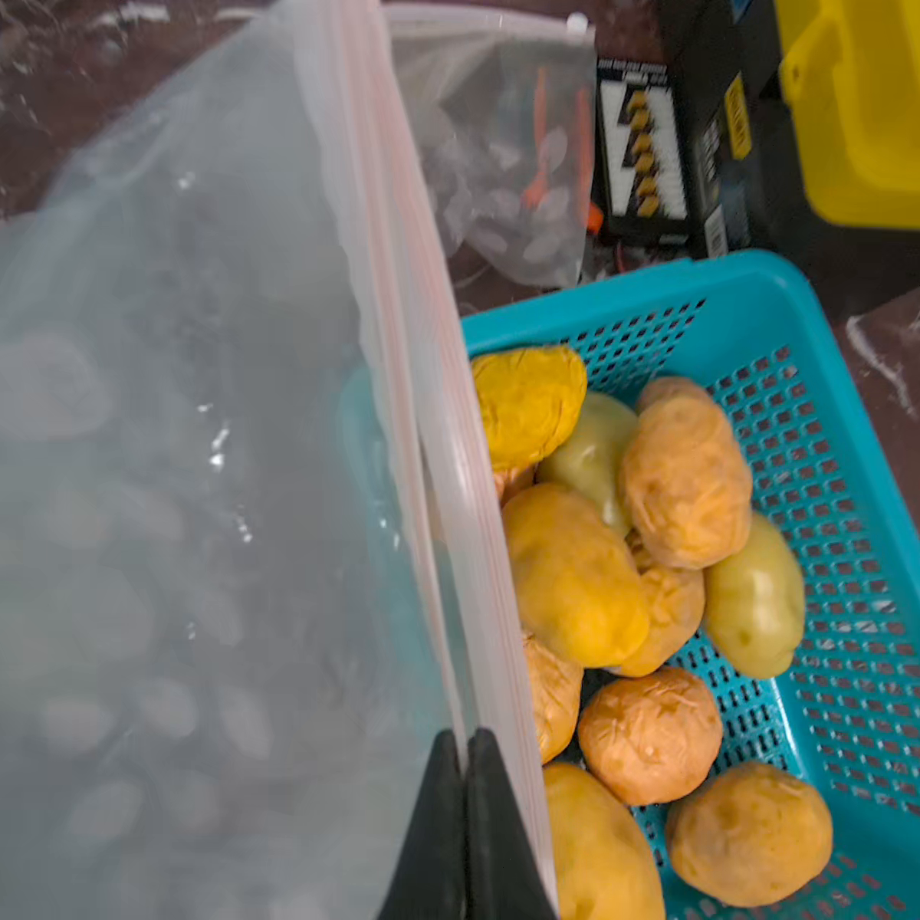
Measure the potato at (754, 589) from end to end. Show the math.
Actual size ≈ 8.8 cm
Opposite edges: (752, 677), (757, 514)
Apparent size = √((757 − 752)² + (677 − 514)²) = 163 px
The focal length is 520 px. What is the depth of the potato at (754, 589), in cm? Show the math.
Distance from the camera = focal length × actual size ÷ apparent size = 520 × 8.8 ÷ 163 = 28.1 cm
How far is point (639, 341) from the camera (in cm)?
30.8
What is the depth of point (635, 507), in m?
0.267
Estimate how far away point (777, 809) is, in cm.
26.9
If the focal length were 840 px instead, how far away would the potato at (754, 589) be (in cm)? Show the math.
Distance from the camera = focal length × actual size ÷ apparent size = 840 × 8.8 ÷ 163 = 45.3 cm
